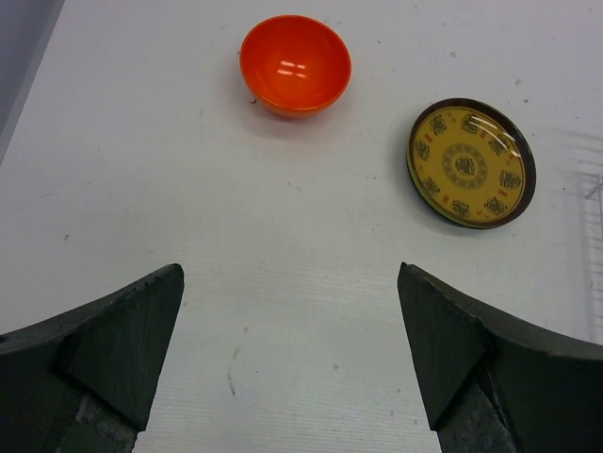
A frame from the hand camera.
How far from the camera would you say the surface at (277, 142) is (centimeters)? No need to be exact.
40 centimeters
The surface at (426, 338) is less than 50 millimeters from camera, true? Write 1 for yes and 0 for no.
0
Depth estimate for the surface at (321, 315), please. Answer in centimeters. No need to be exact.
36 centimeters
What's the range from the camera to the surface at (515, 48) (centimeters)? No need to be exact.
48 centimeters
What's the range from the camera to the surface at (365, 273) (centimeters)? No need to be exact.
37 centimeters
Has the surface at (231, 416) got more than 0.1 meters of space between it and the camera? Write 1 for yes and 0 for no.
1
